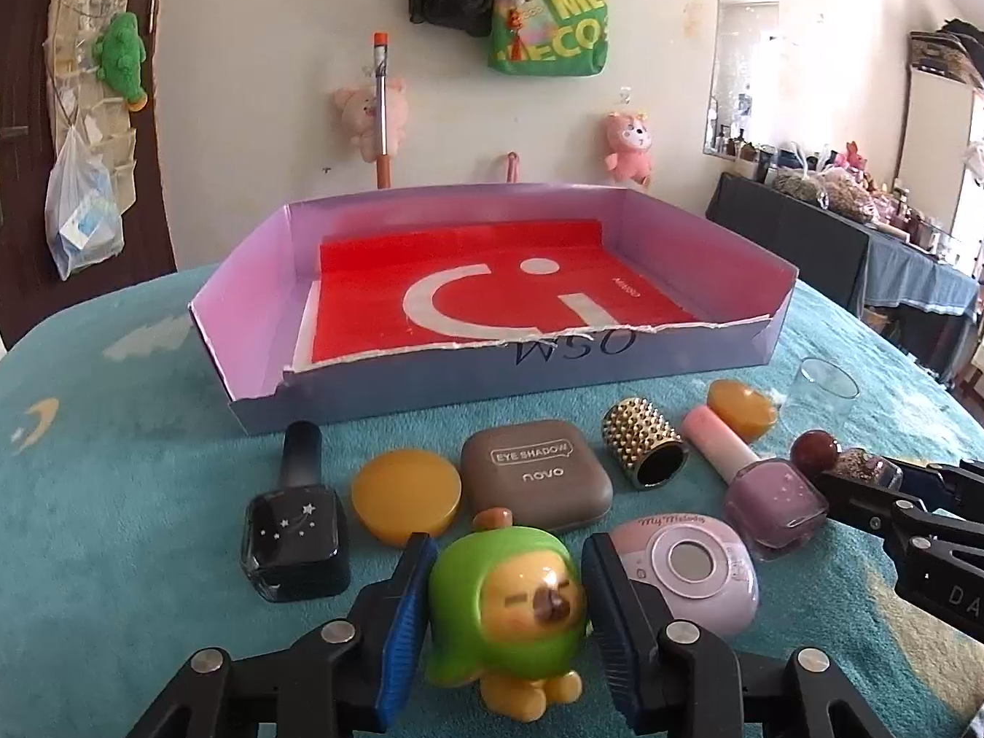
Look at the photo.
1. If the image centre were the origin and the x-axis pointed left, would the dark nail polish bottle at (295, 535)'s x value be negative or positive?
positive
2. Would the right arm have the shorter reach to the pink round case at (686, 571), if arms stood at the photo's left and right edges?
yes
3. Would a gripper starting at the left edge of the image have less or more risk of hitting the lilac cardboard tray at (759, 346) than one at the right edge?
less
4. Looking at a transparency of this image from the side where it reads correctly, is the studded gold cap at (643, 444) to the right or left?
right
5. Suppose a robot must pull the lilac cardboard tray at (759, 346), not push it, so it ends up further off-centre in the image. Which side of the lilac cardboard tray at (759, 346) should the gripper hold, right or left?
right
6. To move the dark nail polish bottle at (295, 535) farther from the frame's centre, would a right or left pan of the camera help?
right
